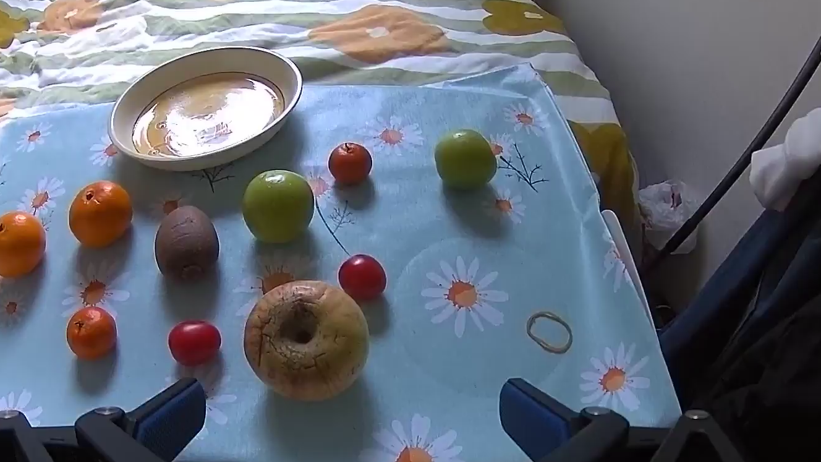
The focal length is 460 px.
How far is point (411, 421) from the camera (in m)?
0.278
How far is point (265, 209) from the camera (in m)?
0.326
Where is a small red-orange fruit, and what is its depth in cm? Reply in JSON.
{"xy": [350, 162], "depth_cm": 37.4}
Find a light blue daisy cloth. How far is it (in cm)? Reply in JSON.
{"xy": [467, 388], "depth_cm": 29.0}
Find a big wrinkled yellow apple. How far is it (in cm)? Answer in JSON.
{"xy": [306, 340], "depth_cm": 25.7}
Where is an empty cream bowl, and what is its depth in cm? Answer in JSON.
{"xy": [282, 73], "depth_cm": 45.2}
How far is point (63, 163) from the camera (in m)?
0.420
